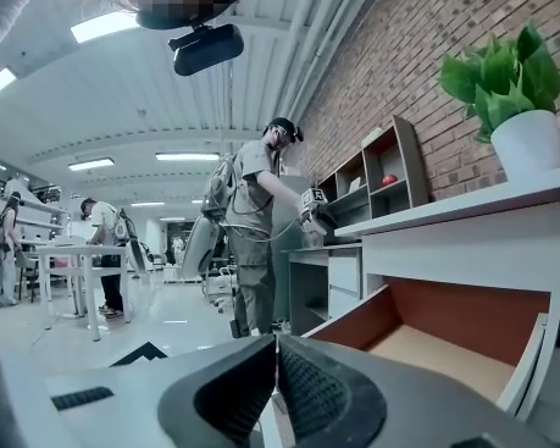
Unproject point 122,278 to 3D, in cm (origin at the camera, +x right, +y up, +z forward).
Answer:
(-161.1, -52.9, 147.8)

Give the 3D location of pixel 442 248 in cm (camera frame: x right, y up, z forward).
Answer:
(21.6, -2.8, 19.8)

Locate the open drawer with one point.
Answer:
(458,331)

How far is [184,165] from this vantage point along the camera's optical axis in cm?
386.2

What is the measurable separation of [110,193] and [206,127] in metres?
3.41

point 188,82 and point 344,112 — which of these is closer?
point 344,112

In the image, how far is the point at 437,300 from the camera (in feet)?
0.78

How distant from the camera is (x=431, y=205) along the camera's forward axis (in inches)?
6.46

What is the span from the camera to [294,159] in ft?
8.84

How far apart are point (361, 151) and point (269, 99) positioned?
219.5cm

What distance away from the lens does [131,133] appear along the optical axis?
274.9 centimetres

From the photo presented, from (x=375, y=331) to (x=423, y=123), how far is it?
936mm

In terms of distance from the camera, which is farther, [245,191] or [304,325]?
[304,325]

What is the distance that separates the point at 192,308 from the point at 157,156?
2834 millimetres

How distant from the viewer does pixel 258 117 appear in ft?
9.60

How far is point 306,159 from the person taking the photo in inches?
88.17

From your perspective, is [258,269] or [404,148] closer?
[404,148]

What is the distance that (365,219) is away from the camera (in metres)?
1.15
